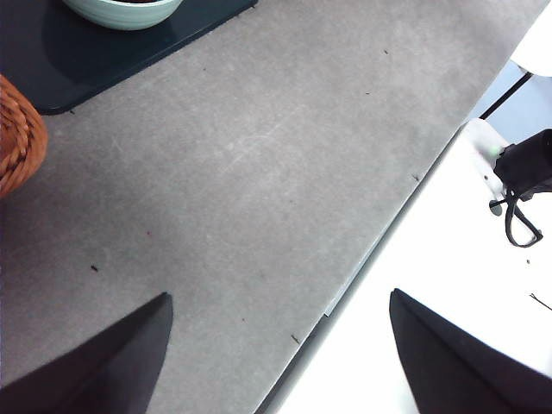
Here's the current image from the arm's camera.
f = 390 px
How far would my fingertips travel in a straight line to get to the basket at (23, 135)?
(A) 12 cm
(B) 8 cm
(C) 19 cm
C
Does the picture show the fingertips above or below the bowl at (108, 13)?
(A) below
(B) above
A
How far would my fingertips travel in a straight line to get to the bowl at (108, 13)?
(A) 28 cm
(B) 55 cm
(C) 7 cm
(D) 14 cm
A
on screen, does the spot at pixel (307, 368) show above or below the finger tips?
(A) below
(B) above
A
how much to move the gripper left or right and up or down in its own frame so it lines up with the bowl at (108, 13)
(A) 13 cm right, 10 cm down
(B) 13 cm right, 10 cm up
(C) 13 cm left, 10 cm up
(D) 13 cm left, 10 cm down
C
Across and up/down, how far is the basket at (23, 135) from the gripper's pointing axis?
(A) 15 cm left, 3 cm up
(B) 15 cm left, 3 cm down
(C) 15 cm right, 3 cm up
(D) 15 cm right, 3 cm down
A
